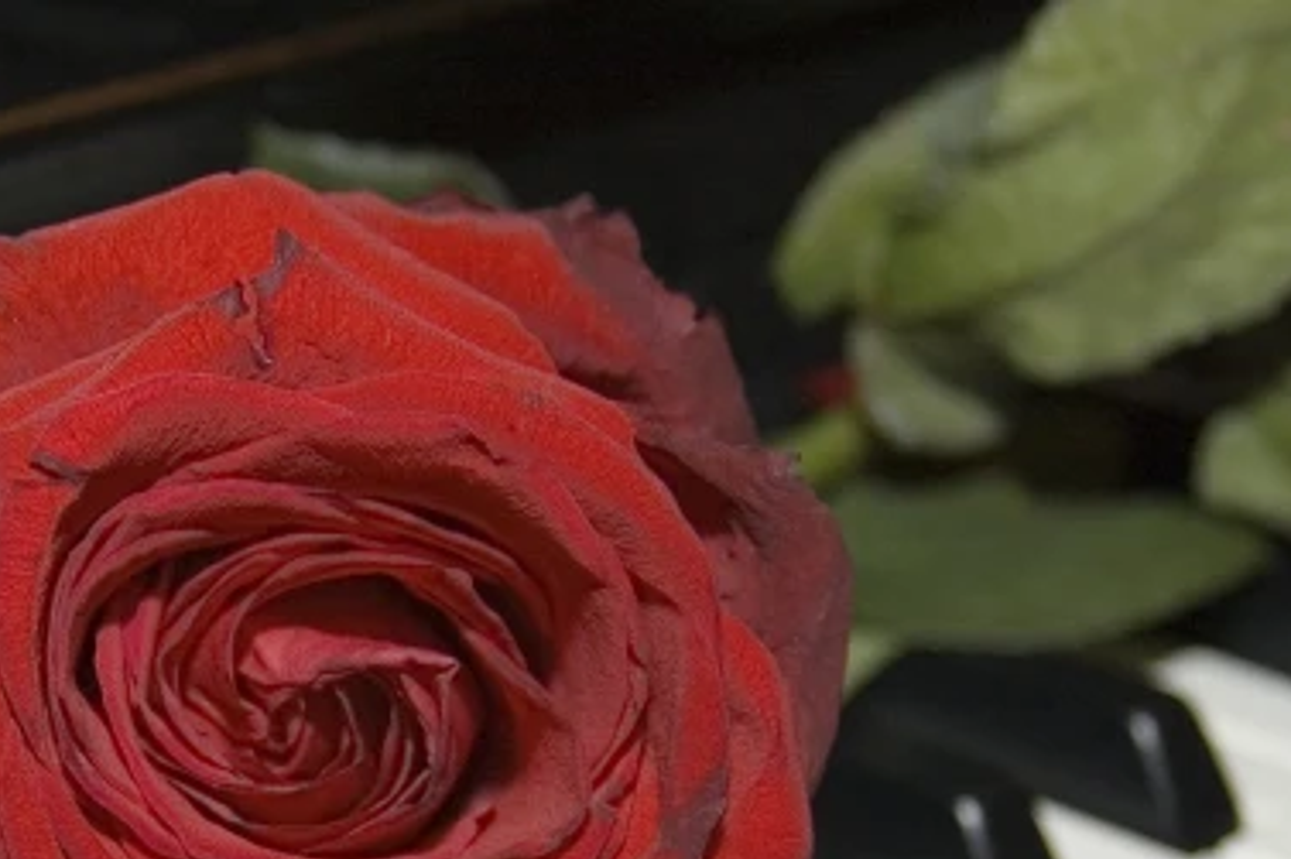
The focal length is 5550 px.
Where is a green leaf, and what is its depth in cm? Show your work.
Location: (1032, 562)
Edge pixels: (850, 556), (1258, 566)
Size in the image = √((1258 − 850)² + (566 − 556)²) = 408 px
True size ≈ 4.0 cm
Depth = focal length × true size ÷ size in the image = 5550 × 4.0 ÷ 408 = 54.4 cm
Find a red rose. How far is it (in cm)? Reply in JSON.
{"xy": [268, 679], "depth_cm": 41.4}
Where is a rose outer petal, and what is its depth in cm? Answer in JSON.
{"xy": [131, 289], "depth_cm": 42.0}
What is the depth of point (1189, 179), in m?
0.519
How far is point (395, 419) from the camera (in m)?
0.401
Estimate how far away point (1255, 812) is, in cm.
52.1
